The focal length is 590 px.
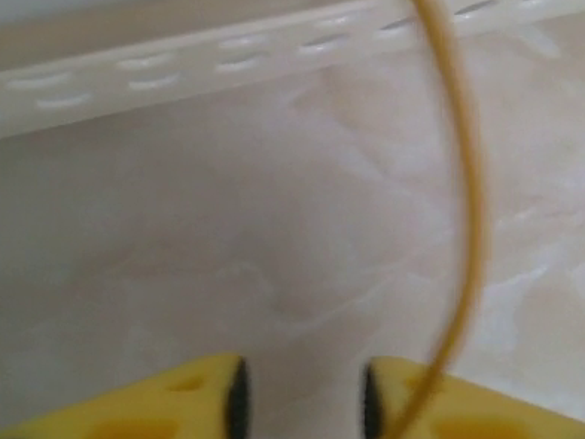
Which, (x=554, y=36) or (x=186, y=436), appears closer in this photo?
(x=186, y=436)

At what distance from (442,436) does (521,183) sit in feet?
0.24

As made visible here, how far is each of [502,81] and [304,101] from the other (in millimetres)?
46

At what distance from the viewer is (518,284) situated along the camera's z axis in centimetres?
12.7

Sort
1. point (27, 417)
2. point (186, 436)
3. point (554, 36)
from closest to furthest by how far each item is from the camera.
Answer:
point (186, 436)
point (27, 417)
point (554, 36)

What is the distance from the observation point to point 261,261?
12.0 cm

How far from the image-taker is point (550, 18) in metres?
0.13

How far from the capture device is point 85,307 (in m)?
0.11

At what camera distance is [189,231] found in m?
0.12

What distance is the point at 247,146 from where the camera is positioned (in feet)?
0.40

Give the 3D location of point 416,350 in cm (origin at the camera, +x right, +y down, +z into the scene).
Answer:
(2.5, 2.7, 12.3)

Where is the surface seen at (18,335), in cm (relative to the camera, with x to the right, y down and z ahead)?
(-5.1, 2.2, 11.2)

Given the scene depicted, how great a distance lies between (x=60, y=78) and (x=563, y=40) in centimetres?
11.2

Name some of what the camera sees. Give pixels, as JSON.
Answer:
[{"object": "orange wire", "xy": [468, 195]}]

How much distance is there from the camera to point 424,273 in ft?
0.41

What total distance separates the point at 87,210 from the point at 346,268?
0.05 m

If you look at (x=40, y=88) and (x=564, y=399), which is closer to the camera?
(x=40, y=88)

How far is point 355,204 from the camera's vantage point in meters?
0.12
